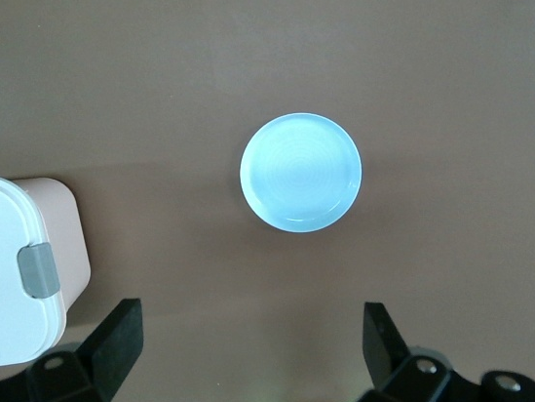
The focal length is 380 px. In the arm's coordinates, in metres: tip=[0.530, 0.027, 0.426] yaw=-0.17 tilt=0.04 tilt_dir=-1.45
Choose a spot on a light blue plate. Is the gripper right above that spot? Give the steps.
Light blue plate: at (300, 171)
Going straight down, the gripper lands at: (268, 170)
Gap right in the picture ≈ 0.049 m
Gap up in the picture ≈ -0.002 m
Picture right, in the arm's axes = (cos(yaw), sin(yaw)) = (cos(-0.17), sin(-0.17)) = (0.986, -0.169)
Picture up, in the arm's axes = (-sin(yaw), cos(yaw)) = (0.169, 0.986)
Move = gap right × picture right + gap up × picture up = 0.049 × (0.986, -0.169) + (-0.002) × (0.169, 0.986) = (0.048, -0.010) m
Target = tip + move = (0.530, 0.027) + (0.048, -0.010) = (0.578, 0.017) m
Length of the move = √(0.048² + (-0.010)²) = 0.049 m
Lined up (within 0.02 m)? 0.049 ≥ 0.02, so no
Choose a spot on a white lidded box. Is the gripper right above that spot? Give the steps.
White lidded box: at (7, 270)
Going straight down, the gripper lands at: (268, 170)
Gap right in the picture ≈ -0.308 m
Gap up in the picture ≈ -0.090 m
Picture right, in the arm's axes = (cos(yaw), sin(yaw)) = (cos(-0.17), sin(-0.17)) = (0.986, -0.169)
Picture up, in the arm's axes = (-sin(yaw), cos(yaw)) = (0.169, 0.986)
Move = gap right × picture right + gap up × picture up = -0.308 × (0.986, -0.169) + (-0.090) × (0.169, 0.986) = (-0.319, -0.037) m
Target = tip + move = (0.530, 0.027) + (-0.319, -0.037) = (0.211, -0.010) m
Length of the move = √((-0.319)² + (-0.037)²) = 0.321 m
Lined up (within 0.02 m)? 0.321 ≥ 0.02, so no
